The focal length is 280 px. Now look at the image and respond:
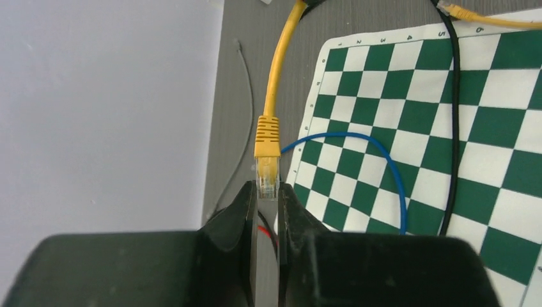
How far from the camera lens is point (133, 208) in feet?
1.981

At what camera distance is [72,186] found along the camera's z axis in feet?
1.763

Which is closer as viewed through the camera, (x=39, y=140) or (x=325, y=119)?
(x=325, y=119)

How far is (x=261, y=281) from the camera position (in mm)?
482

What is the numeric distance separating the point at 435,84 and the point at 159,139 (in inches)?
22.41

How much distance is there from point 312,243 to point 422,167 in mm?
314

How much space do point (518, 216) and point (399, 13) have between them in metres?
0.272

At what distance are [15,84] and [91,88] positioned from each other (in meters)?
0.118

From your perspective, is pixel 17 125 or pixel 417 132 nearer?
pixel 417 132

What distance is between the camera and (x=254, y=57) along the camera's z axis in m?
0.616

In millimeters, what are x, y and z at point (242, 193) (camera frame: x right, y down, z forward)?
(-13, 17, 122)

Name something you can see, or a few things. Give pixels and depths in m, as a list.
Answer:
- yellow network plug [267, 167]: 0.139 m

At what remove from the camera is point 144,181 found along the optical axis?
2.049ft

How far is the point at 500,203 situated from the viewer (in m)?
0.250

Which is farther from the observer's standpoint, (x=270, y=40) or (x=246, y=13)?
(x=246, y=13)

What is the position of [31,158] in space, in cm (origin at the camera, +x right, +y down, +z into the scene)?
(-44.1, 0.8, 50.3)

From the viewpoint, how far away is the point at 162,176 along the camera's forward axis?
65.0cm

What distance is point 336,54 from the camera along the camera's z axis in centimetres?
43.0
